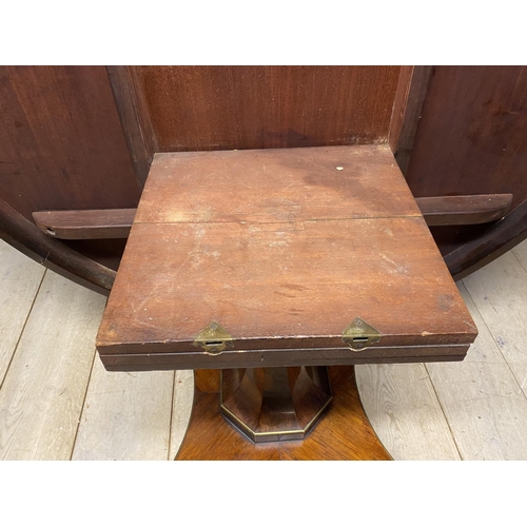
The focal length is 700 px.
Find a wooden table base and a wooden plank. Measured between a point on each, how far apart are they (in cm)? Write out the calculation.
Wooden table base: at (317, 446), depth ~ 124.8 cm
Wooden plank: at (125, 215), depth ~ 127.3 cm
Difference across the image ~ 54.2 cm
Depth difference = 127.3 - 124.8 = 2.5 cm
Straight-line distance = sqrt(difference across the image**2 + depth difference**2) = sqrt(54.2**2 + 2.5**2) = 54.3 cm
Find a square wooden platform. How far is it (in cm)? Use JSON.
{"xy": [280, 266], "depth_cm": 97.7}
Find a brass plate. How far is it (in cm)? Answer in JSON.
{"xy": [213, 338], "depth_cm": 90.5}
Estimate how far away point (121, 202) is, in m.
1.28
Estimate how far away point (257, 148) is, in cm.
120.9
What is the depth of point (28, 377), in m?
1.39
